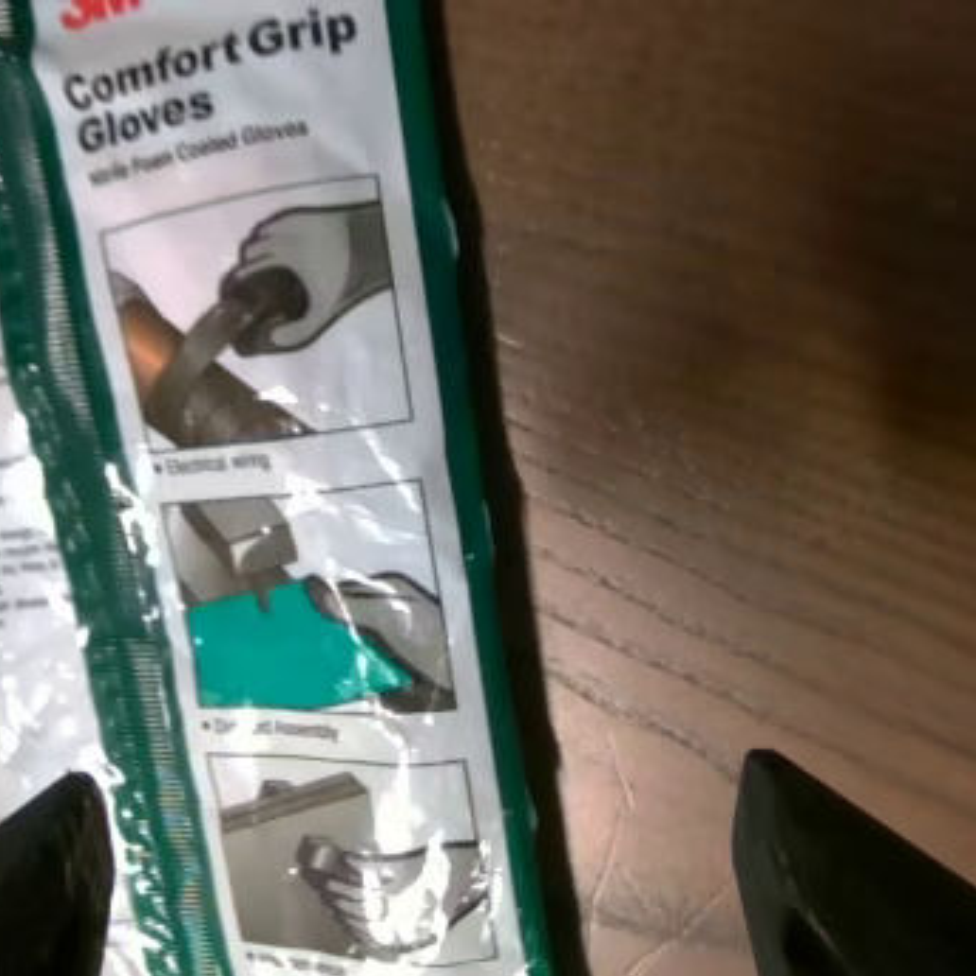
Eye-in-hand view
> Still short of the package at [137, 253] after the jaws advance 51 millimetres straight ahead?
yes
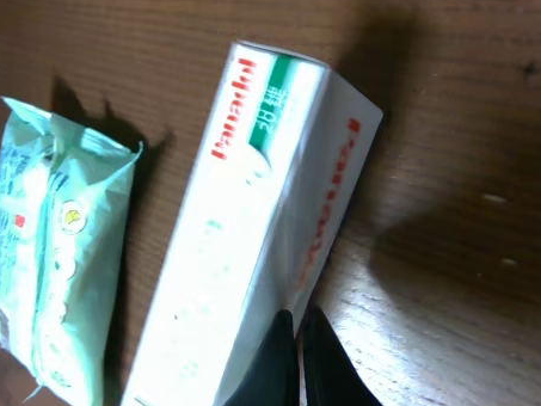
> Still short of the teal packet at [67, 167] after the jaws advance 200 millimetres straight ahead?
no
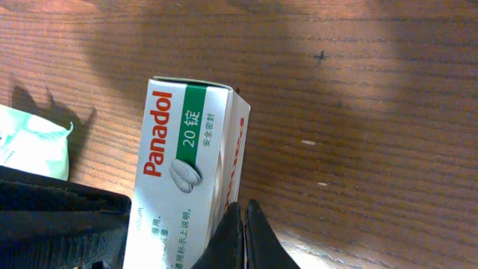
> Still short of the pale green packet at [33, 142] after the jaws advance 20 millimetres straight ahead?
yes
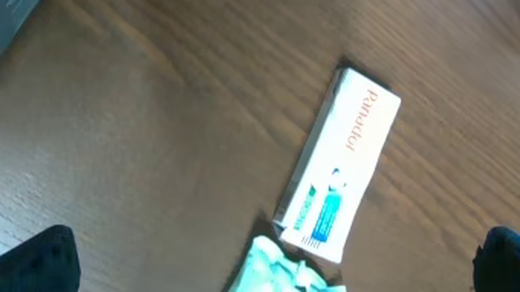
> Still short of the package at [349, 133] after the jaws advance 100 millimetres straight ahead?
yes
